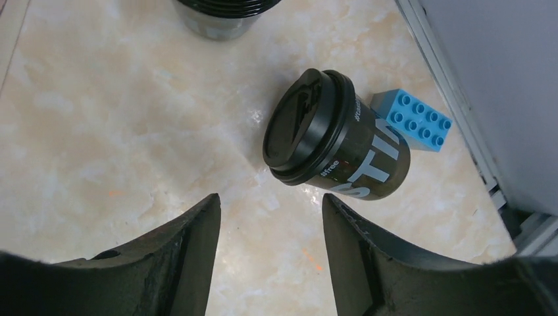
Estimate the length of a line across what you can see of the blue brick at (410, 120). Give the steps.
Physical span: about 7.5 cm
Endpoints: (372, 97), (444, 141)
Span in pixels = sqrt((444 - 372)^2 + (141 - 97)^2) = 84 px
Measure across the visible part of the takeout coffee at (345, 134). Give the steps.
Physical span: about 11.3 cm
Endpoints: (269, 120), (408, 146)
Span in pixels = sqrt((408 - 269)^2 + (146 - 120)^2) = 141 px
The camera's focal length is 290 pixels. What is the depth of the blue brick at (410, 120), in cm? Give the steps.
Distance = focal length * physical span / span in pixels = 290 * 7.5 / 84 = 25.9 cm
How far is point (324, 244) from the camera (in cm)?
28.1
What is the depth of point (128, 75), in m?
0.223
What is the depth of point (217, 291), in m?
0.260
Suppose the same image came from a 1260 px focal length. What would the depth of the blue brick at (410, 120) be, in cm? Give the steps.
Distance = focal length * physical span / span in pixels = 1260 * 7.5 / 84 = 112.5 cm
